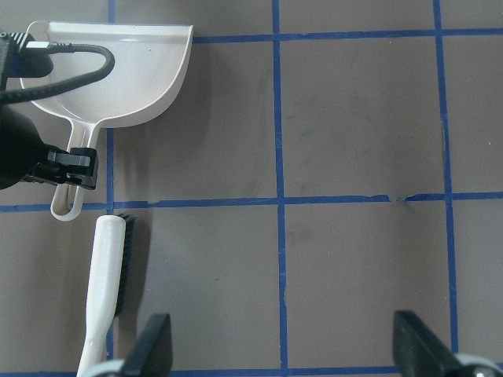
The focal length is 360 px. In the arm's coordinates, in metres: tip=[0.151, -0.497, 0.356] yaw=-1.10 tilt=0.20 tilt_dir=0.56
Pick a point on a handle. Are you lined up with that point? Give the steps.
Handle: at (84, 133)
Going straight down, the gripper lands at: (268, 257)
Gap right in the picture: about -0.236 m
Gap up in the picture: about 0.169 m
Picture right, in the arm's axes = (cos(yaw), sin(yaw)) = (cos(-1.10), sin(-1.10)) = (0.454, -0.891)
Picture up, in the arm's axes = (-sin(yaw), cos(yaw)) = (0.891, 0.454)
Move = gap right * picture right + gap up * picture up = -0.236 * (0.454, -0.891) + 0.169 * (0.891, 0.454) = (0.043, 0.287) m
New position = tip + move = (0.151, -0.497) + (0.043, 0.287) = (0.194, -0.210) m
Length of the move = sqrt(0.043^2 + 0.287^2) = 0.290 m
Lined up (within 0.02 m)? 0.290 >= 0.02, so no
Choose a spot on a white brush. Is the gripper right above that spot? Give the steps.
White brush: at (111, 227)
Going straight down, the gripper lands at: (268, 257)
Gap right in the picture: about -0.201 m
Gap up in the picture: about 0.045 m
Picture right, in the arm's axes = (cos(yaw), sin(yaw)) = (cos(-1.10), sin(-1.10)) = (0.454, -0.891)
Picture up, in the arm's axes = (-sin(yaw), cos(yaw)) = (0.891, 0.454)
Move = gap right * picture right + gap up * picture up = -0.201 * (0.454, -0.891) + 0.045 * (0.891, 0.454) = (-0.051, 0.200) m
New position = tip + move = (0.151, -0.497) + (-0.051, 0.200) = (0.100, -0.297) m
Length of the move = sqrt((-0.051)^2 + 0.200^2) = 0.206 m
Lined up (within 0.02 m)? 0.206 >= 0.02, so no
